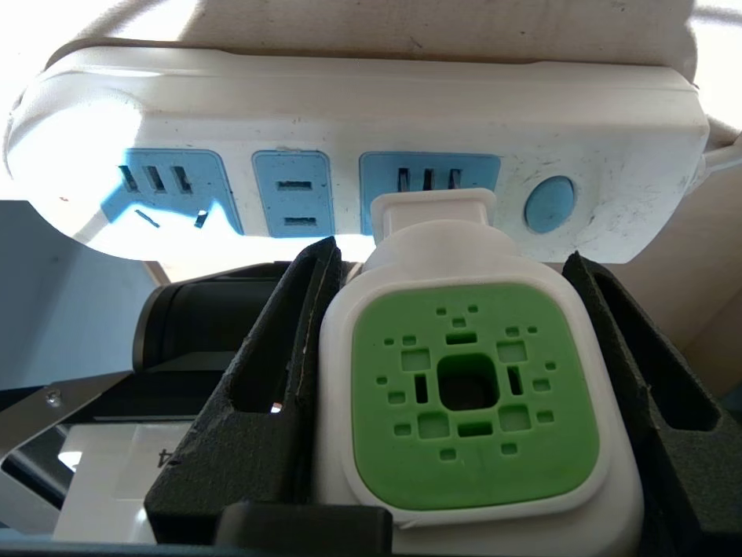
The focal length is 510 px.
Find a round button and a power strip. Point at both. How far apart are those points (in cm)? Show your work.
Round button: pixel (549, 203), depth ≈ 17.4 cm
Power strip: pixel (346, 119), depth ≈ 15.1 cm
Difference across the image ≈ 7.0 cm
Depth difference = 17.4 − 15.1 = 2.3 cm
Distance = √(difference across the image² + depth difference²) = √(7.0² + 2.3²) = 7.4 cm
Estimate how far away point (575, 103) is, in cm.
16.0
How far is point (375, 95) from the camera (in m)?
0.155
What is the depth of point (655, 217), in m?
0.183
